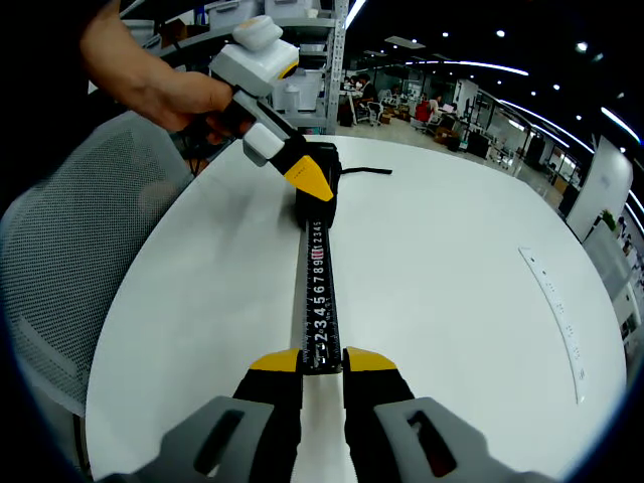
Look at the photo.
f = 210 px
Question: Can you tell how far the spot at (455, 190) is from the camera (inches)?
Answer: 14.3

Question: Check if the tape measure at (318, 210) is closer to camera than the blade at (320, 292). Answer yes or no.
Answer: No

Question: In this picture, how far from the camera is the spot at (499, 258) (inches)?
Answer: 9.2

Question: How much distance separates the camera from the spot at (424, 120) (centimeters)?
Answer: 374.3

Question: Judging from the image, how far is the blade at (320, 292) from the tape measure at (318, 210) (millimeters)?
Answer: 99

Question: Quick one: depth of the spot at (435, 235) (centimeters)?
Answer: 25.3

